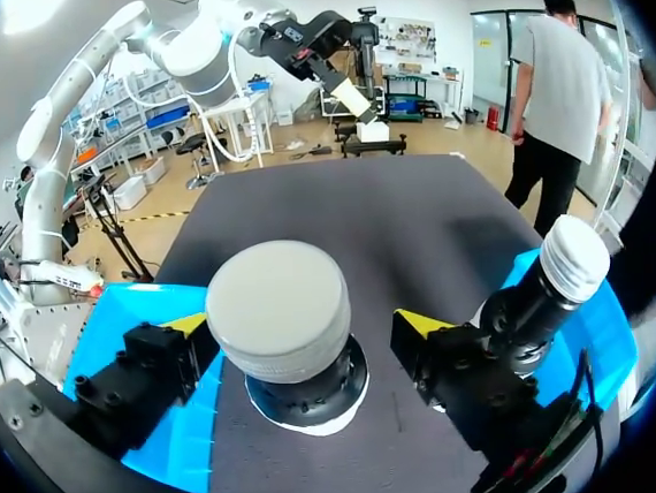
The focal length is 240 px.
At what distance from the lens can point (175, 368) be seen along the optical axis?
66 millimetres

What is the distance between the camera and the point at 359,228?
383mm

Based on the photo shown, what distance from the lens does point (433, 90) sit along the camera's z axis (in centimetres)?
326.4

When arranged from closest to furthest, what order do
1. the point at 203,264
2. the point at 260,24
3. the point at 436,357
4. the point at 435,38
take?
the point at 436,357, the point at 260,24, the point at 203,264, the point at 435,38

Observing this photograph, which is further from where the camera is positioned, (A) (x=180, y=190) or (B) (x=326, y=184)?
(A) (x=180, y=190)

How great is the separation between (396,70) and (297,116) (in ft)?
6.24

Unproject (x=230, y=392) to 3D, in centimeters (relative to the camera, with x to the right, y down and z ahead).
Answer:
(-9.7, 15.2, 20.4)

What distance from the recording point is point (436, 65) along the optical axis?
3.07 m

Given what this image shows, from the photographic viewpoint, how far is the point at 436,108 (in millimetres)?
3225

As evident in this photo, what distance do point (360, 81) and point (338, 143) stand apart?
0.81 m

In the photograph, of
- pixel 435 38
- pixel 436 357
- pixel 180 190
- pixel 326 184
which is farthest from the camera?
pixel 435 38

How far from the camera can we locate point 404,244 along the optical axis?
352 millimetres

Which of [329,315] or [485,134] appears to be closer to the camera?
[329,315]

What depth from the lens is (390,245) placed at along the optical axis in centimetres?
35.2

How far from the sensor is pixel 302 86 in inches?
130.51

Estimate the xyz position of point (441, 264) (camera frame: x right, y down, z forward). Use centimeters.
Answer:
(16.0, 2.7, 31.8)

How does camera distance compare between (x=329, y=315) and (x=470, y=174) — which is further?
(x=470, y=174)

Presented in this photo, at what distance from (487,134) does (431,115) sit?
0.98m

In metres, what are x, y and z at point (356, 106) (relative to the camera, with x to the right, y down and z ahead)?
(0.031, -0.147, 0.226)

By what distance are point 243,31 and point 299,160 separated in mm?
2222

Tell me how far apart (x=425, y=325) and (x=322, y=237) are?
29.1cm

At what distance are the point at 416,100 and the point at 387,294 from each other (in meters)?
3.89

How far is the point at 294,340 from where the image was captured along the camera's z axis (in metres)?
0.07
